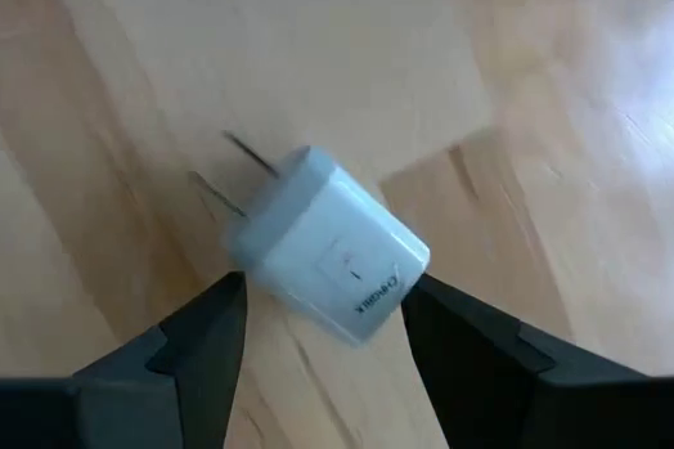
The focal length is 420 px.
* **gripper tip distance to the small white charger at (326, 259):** 1 inch
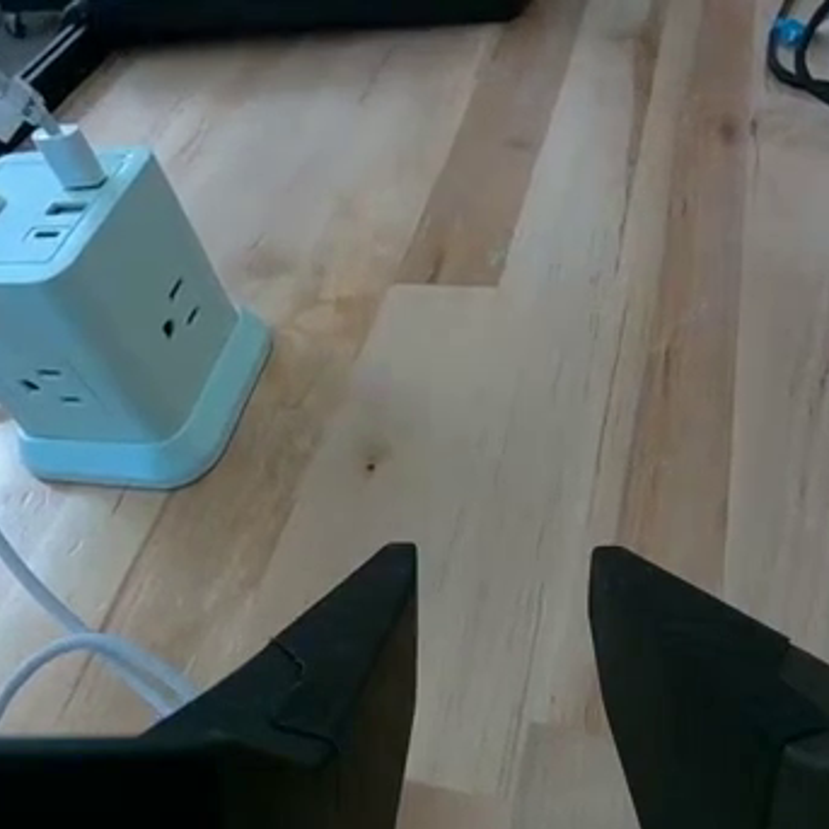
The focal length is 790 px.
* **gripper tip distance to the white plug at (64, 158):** 8 inches
